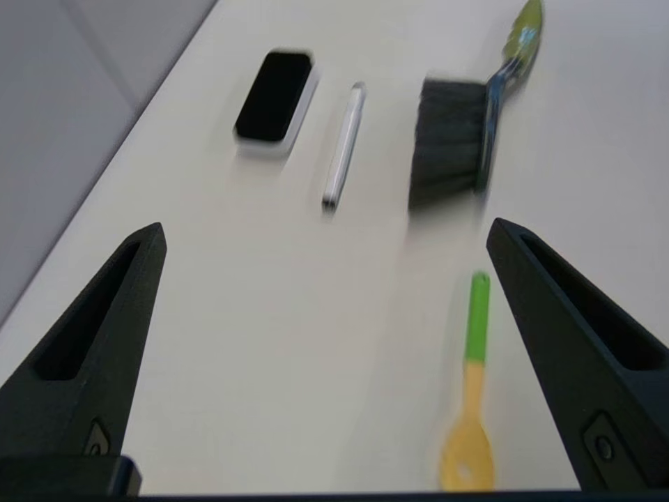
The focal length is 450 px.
Comparing how far pixel (234, 173) and pixel (644, 161) are from the camera, the nearer is pixel (644, 161).
A straight line from pixel (463, 423) to the marker at (344, 146) would be twenty-eight centimetres long.
The range from the camera to the marker at (344, 146) is forty-six centimetres.
Of pixel (328, 268) and pixel (463, 423), the one nearer the lens is pixel (463, 423).
The camera is separated from pixel (6, 464) by five centimetres.
The camera is separated from pixel (220, 107) by fifty-two centimetres.
